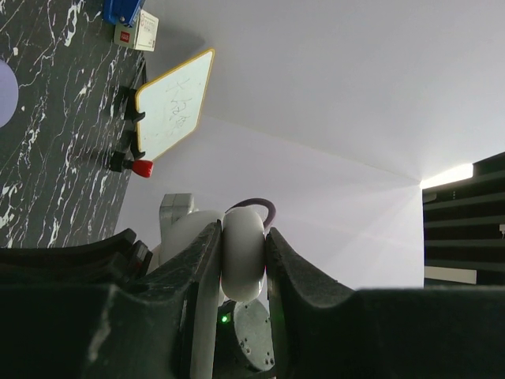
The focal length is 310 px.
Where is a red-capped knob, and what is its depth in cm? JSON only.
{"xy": [143, 167], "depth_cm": 61.2}
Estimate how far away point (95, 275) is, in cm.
20.8
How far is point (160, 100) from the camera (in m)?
0.635
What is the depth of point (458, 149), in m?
0.858
